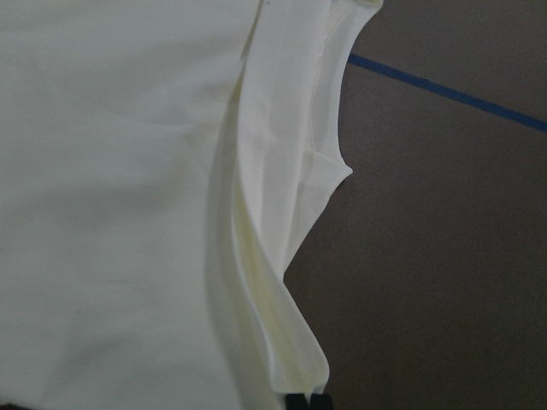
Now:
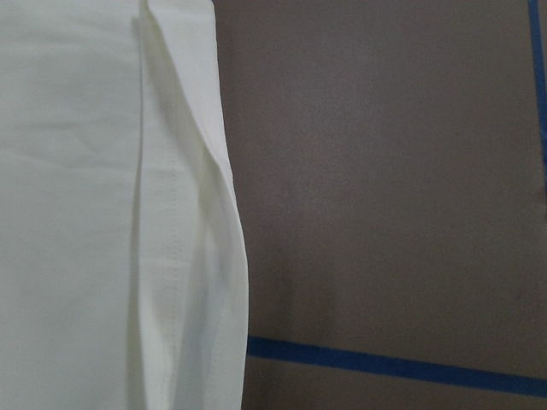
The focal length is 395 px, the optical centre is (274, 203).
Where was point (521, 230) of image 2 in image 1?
out of view
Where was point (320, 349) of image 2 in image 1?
[459, 93]
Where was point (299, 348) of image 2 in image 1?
[444, 89]
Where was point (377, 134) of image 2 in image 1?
out of view
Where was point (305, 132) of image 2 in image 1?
out of view
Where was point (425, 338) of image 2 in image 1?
[530, 106]
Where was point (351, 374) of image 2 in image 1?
[481, 112]
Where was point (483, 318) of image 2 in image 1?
out of view
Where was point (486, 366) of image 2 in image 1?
out of view
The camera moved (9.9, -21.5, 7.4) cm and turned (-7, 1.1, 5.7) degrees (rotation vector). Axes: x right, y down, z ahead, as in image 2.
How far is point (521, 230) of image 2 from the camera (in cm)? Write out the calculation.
Match in image 1: out of view, so can't triangulate
Depth by eye ≈ 27.1 cm
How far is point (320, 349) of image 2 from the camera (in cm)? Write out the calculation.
Match in image 1: (459, 93)
Lens distortion: small
Without the rotation = (459, 93) rotated by (7, -1.1, -5.7) degrees = (443, 22)
Parallax in y = 22 - 349 = -327 px
Pixels from centre = 22 - 203 = -181 px
Depth = (focal length × move down - pixels from centre × move ahead) / parallax = (395 × (-21.5) - (-181) × 7.4) / (-327) = (-8492.5 - (-1339.4)) / (-327) = -7153.1 / (-327) = 21.9 cm
